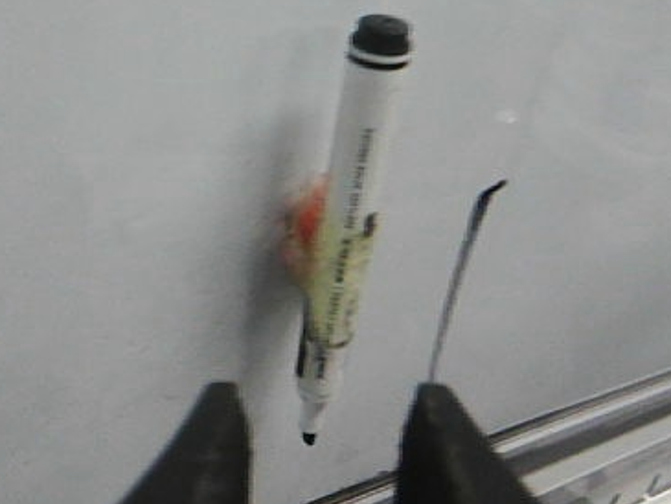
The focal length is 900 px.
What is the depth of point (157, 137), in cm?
21.2
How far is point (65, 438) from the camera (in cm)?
24.7
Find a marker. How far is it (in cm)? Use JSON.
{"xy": [379, 43], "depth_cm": 21.2}
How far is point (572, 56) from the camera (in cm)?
28.5
